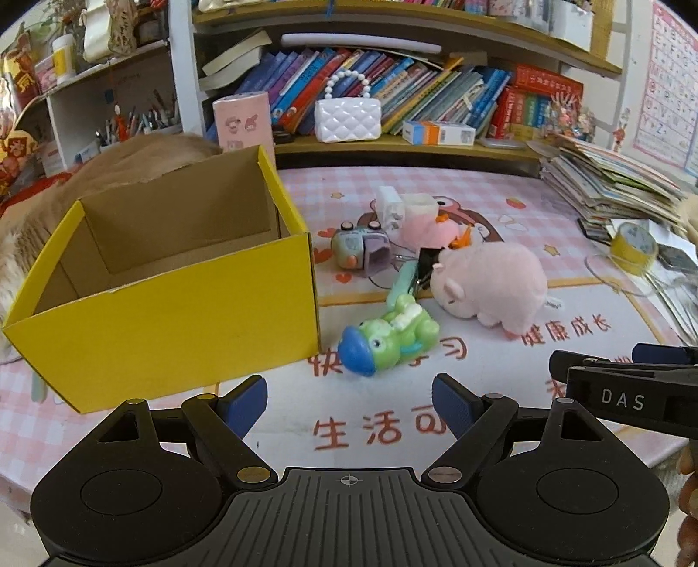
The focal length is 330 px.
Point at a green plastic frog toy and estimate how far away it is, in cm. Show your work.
Location: (398, 337)
Edge pixels: (343, 365), (428, 313)
Span in the image = √((428 - 343)² + (365 - 313)²) = 100 px
Real span ≈ 7.7 cm
Depth = focal length · real span / span in the image = 330 · 7.7 / 100 = 25.4 cm
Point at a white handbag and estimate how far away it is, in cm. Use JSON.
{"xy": [345, 119], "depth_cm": 53.9}
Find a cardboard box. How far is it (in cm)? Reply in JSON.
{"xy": [178, 282], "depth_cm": 17.1}
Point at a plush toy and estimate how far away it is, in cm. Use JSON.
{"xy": [497, 282], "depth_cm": 25.1}
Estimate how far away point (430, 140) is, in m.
0.575
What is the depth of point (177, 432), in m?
0.084
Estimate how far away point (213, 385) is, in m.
0.244
